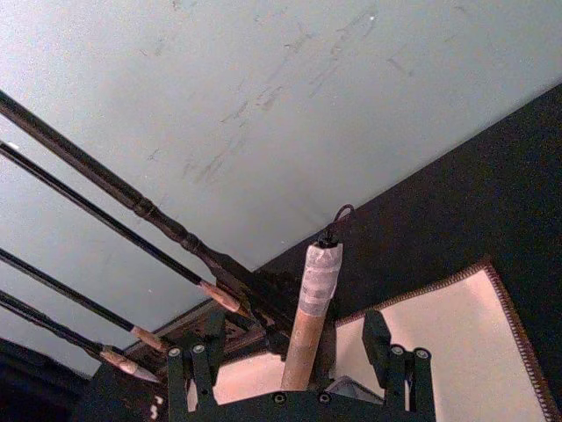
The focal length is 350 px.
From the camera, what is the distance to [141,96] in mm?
377

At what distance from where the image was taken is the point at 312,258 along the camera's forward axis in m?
0.145

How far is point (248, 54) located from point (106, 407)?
0.694 meters

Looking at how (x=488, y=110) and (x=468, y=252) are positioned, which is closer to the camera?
(x=468, y=252)

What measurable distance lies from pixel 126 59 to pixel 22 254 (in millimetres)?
467

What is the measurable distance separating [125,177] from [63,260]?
0.887 feet

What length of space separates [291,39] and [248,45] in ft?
0.133

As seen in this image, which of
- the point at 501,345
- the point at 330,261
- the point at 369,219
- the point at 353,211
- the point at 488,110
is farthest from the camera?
the point at 353,211

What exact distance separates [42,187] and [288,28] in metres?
0.416

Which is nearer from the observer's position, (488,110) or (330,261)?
(330,261)

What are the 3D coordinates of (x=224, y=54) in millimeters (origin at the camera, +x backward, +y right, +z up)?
(-335, -53, 153)

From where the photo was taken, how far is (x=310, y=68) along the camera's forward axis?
333mm

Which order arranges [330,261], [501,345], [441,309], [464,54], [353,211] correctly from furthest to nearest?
[353,211] → [464,54] → [441,309] → [501,345] → [330,261]

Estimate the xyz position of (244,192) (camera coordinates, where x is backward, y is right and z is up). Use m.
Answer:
(-0.448, -0.045, 0.024)

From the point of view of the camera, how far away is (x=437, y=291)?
10.38 inches

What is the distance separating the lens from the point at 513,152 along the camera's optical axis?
0.965 feet

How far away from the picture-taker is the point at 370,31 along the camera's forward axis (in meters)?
0.303

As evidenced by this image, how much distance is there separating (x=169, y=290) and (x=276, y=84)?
1.428 feet

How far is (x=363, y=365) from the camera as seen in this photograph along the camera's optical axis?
0.277 meters

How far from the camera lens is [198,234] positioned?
0.514m

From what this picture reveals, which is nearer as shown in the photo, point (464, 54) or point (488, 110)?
point (464, 54)

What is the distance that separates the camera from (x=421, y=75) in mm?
322

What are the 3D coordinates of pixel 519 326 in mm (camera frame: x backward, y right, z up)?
(-207, 145, -70)
